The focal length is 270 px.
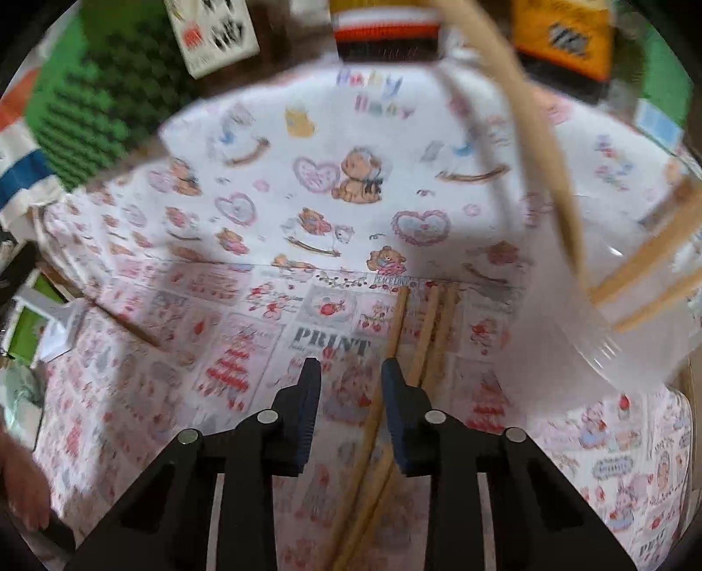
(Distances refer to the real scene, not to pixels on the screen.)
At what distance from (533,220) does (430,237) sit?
0.070m

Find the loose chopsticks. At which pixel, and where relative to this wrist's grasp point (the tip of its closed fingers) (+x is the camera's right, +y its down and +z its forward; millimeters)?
[397, 334], offset (30, -11, 49)

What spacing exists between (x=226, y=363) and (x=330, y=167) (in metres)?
0.152

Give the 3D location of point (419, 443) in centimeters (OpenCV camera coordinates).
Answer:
(2.1, 4.5, 7.2)

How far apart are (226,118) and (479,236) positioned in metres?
0.170

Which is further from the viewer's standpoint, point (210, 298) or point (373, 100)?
point (210, 298)

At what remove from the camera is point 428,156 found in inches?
4.71

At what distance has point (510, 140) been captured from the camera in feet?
0.319

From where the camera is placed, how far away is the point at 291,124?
11.7 cm

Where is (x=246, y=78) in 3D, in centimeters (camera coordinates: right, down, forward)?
(-6.5, -13.6, 11.8)

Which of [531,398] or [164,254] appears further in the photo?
[164,254]

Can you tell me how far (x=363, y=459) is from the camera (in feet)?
0.436

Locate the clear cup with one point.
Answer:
(632, 342)

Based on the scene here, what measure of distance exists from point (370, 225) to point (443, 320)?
0.081 m

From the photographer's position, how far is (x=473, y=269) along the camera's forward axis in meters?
0.182

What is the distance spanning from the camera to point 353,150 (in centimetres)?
12.6

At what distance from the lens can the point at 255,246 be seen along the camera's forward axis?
21.4 centimetres

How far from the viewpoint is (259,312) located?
0.668 ft

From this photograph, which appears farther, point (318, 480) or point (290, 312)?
point (290, 312)
